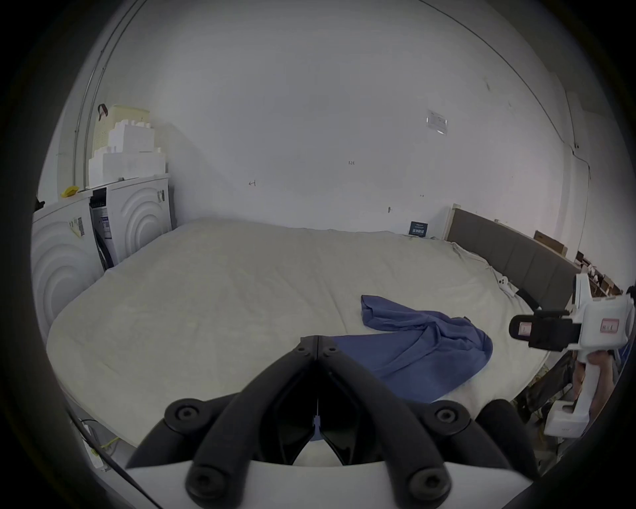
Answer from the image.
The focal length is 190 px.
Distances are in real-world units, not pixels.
- spatial distance pixel x=292, y=220 to pixel x=279, y=174: 13.1 inches
- pixel x=446, y=195 depth from viewpoint: 51.4 inches
- lens-to-pixel x=287, y=166 distance: 44.5 inches
- pixel x=292, y=220 camera depth: 50.3 inches
- pixel x=354, y=104 observed depth: 38.8 inches
